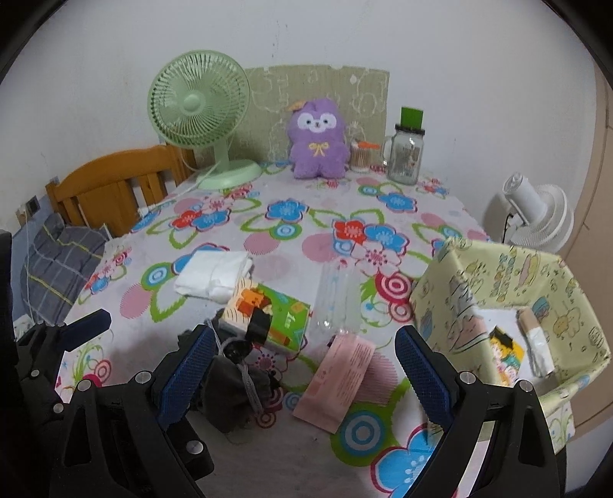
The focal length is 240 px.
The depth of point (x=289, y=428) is 157mm.
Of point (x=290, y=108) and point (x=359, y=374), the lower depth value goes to point (x=359, y=374).
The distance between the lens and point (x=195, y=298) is 262mm.
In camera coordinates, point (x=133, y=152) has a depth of 559mm.
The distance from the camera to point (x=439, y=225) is 375mm.
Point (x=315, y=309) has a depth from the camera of 247mm.
